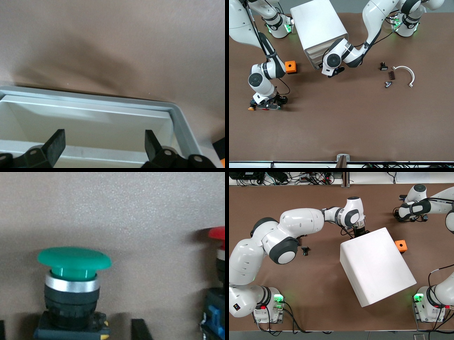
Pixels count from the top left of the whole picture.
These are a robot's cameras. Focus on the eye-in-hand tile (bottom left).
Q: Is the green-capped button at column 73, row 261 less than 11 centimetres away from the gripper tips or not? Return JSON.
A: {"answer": true}
